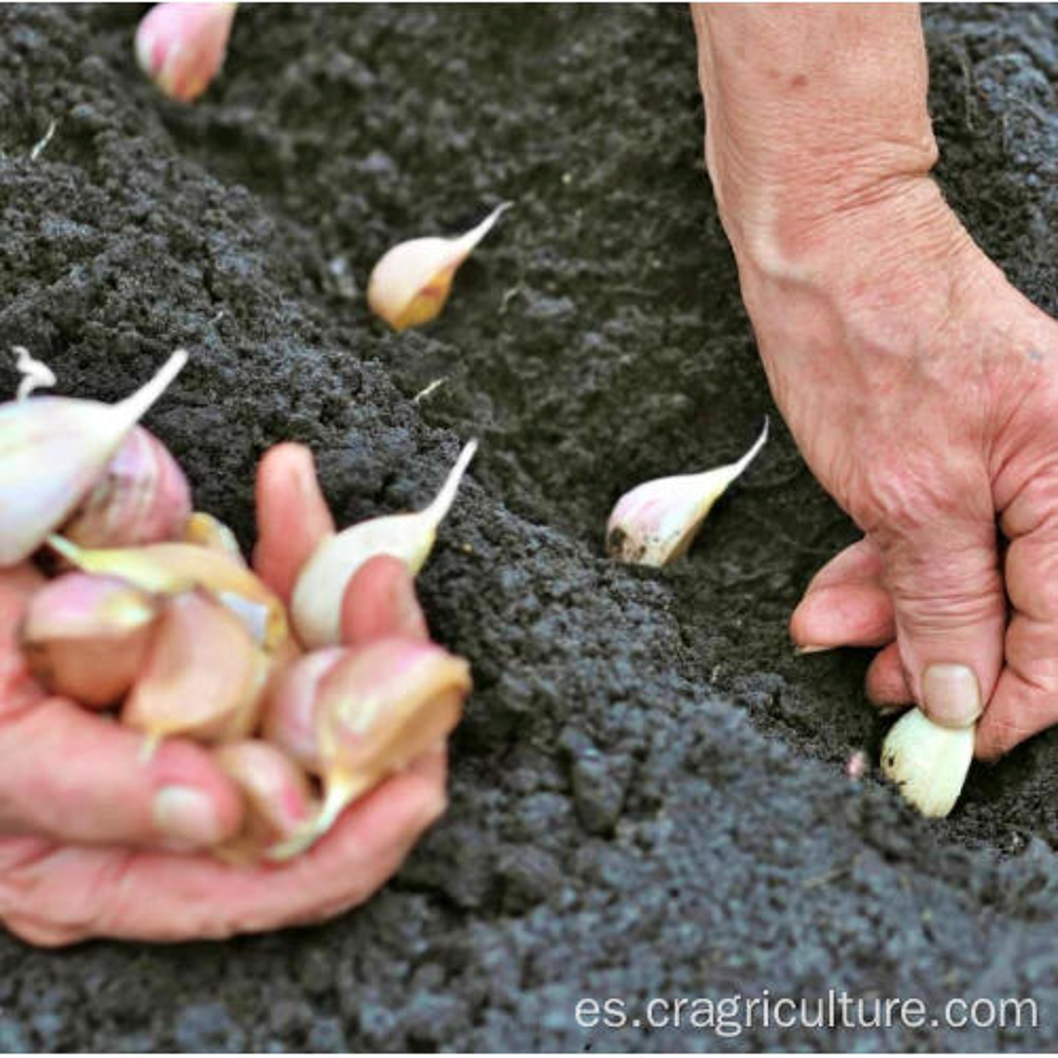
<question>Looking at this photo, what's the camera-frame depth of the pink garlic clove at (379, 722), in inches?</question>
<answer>15.0 in.</answer>
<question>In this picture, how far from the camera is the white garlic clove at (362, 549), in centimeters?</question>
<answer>42.5 cm.</answer>
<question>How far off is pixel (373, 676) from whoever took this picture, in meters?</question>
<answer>0.384 m.</answer>
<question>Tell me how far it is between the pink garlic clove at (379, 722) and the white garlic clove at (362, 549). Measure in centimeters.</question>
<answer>5.4 cm.</answer>
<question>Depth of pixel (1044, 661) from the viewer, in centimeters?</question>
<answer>48.2 cm.</answer>
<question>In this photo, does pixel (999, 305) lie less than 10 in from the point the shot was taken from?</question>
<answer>No.</answer>
